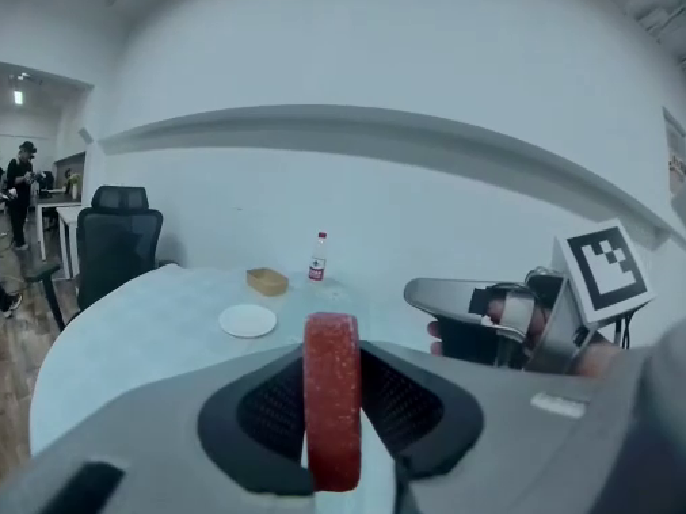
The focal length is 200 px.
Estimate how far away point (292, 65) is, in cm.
73.9
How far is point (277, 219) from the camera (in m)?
1.032
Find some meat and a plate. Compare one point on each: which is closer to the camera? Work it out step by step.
Meat: pixel (334, 400), depth ≈ 8.0 cm
Plate: pixel (250, 322), depth ≈ 52.1 cm
Compare the depths: 8.0 < 52.1
Closer: meat
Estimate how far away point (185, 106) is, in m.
0.945
